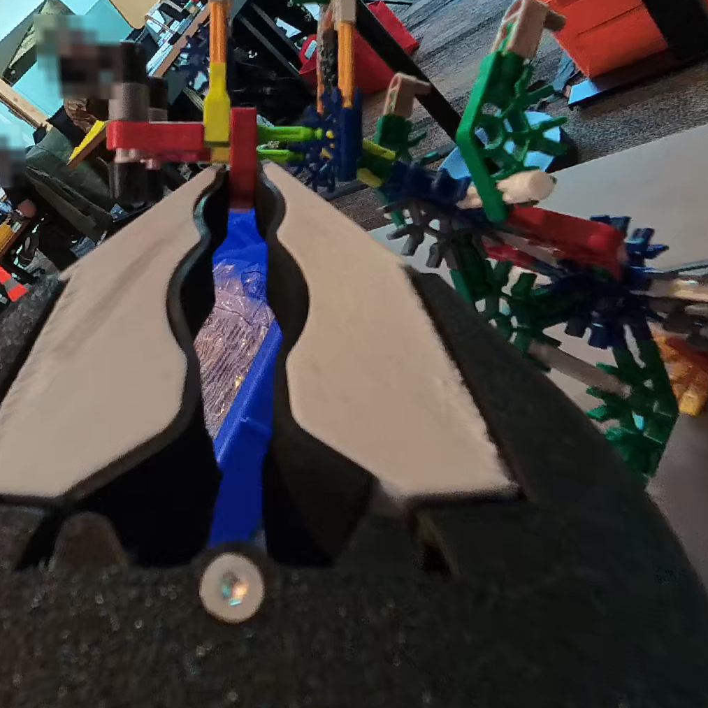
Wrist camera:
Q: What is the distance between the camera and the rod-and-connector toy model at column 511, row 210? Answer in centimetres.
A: About 13.8 centimetres
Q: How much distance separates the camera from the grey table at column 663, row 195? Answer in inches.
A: About 11.0 inches
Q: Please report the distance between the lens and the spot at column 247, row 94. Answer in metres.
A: About 2.886 metres
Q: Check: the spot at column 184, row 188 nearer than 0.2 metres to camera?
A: Yep
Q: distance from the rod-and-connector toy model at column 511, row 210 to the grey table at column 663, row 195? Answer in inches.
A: About 7.0 inches
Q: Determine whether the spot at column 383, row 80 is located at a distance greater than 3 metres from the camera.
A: Nope
